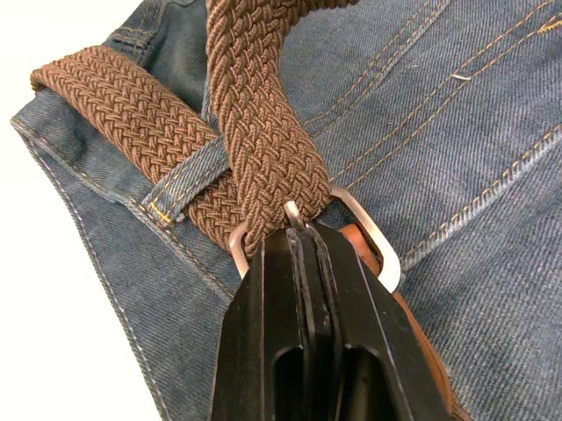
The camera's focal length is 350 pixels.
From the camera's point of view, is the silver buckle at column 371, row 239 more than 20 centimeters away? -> No.
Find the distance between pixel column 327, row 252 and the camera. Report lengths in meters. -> Approximately 0.075 meters.
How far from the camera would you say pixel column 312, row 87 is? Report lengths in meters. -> Estimated at 0.151 meters.
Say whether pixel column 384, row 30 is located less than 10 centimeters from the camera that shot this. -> No.
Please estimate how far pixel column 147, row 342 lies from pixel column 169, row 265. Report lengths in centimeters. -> Around 2.6 centimeters.
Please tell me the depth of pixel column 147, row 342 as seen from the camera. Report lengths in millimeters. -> It's 109 millimeters away.
